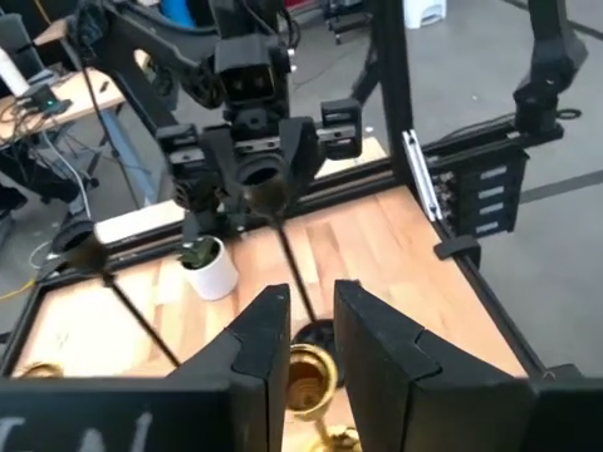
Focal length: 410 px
distance camera pixel column 204, row 389
=> 0.033 meters
Pixel column 298, row 299 is less than 0.46 meters from camera, true? Write 1 for yes and 0 for no.
=> 0
Please report the distance between the lens and pixel column 563, row 240.
=> 1.572 meters
How far into the scene is pixel column 598, row 372, counting from the camera?
=> 1.214 meters
Estimate how far from the lens pixel column 279, row 53 is.
=> 0.341 meters
Please identify which of pixel column 455, row 330 and pixel column 84, row 161 is nearest the camera.
=> pixel column 455, row 330
Pixel column 298, row 299 from pixel column 455, row 330, distance?
=> 0.219 meters
Please give distance of pixel column 279, row 53 from pixel column 84, row 161.
=> 2.697 meters
